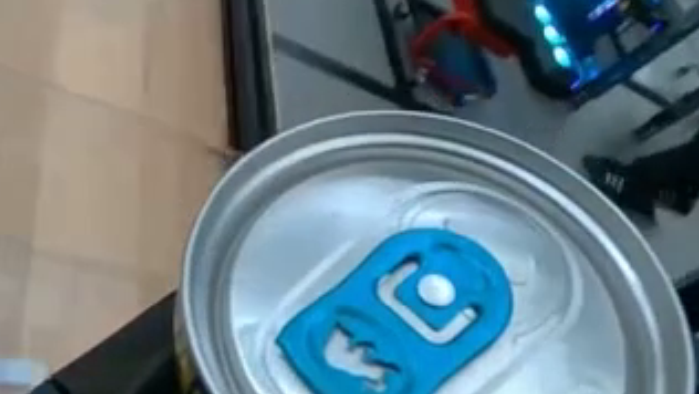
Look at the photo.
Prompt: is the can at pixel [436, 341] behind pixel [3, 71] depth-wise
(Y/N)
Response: N

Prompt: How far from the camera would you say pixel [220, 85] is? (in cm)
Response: The camera is 41 centimeters from pixel [220, 85].

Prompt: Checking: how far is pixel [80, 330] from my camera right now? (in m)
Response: Around 0.28 meters.

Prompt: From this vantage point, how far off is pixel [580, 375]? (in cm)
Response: The depth is 8 centimeters.

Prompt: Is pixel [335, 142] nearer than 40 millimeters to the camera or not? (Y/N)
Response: N

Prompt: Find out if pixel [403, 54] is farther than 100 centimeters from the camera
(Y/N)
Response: Y

